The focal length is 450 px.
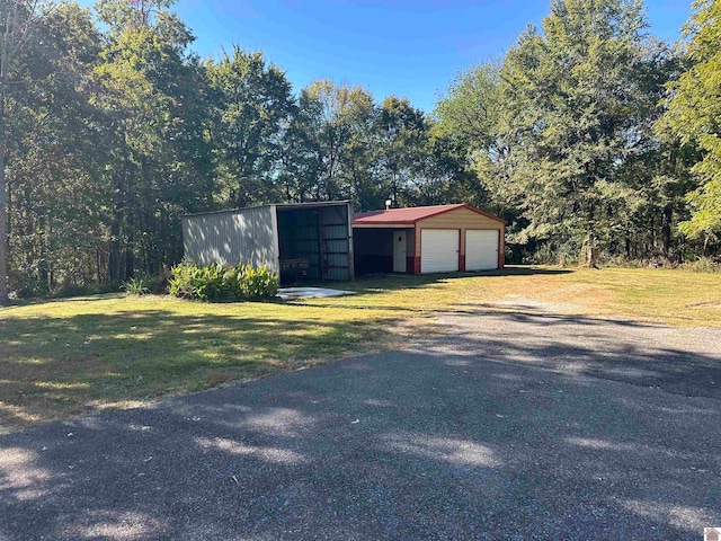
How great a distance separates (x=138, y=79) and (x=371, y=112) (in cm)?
1501

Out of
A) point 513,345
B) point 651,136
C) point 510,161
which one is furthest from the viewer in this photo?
point 510,161

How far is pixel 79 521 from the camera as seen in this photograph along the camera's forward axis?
2.34m

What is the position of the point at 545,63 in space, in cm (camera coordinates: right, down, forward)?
(964, -1075, 2359)

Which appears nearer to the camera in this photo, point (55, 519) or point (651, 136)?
point (55, 519)

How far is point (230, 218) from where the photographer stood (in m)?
15.3

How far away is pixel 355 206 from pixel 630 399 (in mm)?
27754

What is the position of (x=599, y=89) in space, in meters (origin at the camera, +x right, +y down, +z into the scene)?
(11.43, -8.63, 21.66)

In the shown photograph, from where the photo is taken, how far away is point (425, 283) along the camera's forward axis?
15.0m

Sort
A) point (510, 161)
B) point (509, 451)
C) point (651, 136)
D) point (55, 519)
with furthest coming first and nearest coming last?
point (510, 161) → point (651, 136) → point (509, 451) → point (55, 519)

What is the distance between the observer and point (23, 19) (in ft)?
50.5

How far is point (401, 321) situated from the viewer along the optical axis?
26.6 feet

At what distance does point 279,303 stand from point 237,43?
912 inches

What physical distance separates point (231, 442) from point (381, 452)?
1.08 meters

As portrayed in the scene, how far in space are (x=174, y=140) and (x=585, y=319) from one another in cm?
1974

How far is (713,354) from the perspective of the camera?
18.2 feet

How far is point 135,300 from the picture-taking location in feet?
41.1

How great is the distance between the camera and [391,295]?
39.3ft

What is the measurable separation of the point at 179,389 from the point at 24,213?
1967 cm

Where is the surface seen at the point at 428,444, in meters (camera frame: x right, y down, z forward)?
(0.48, 1.22, 3.18)

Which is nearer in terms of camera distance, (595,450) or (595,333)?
(595,450)

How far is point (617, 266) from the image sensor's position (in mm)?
21953

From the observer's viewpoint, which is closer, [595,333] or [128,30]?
[595,333]
